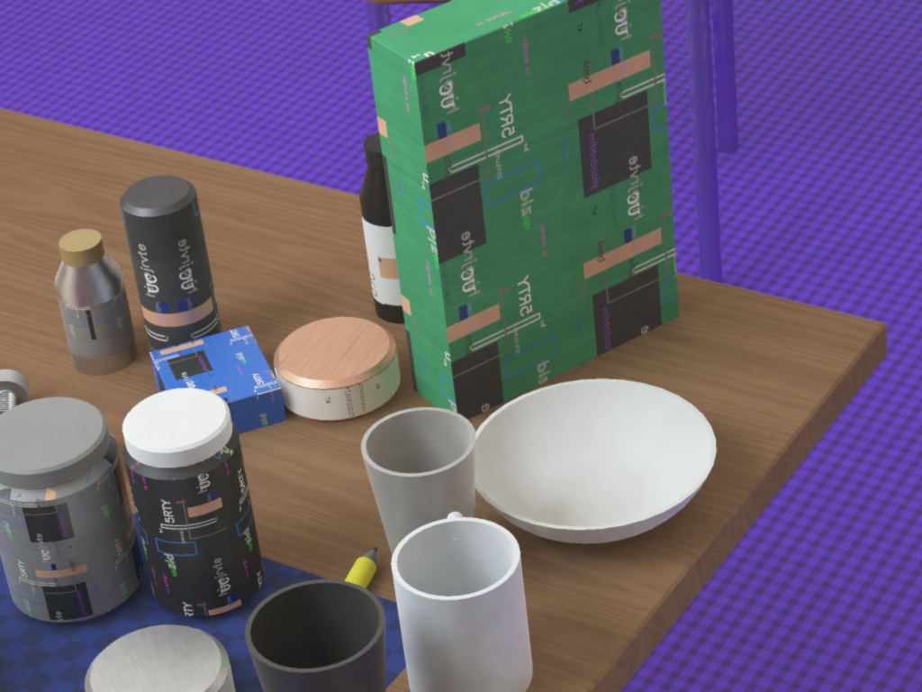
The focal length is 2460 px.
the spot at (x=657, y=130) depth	1.7m
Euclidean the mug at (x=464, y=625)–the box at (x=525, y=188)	0.3m
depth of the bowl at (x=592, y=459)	1.6m
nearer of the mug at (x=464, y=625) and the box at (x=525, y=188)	The mug
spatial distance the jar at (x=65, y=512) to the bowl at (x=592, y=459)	0.4m
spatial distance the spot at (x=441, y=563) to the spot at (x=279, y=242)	0.5m
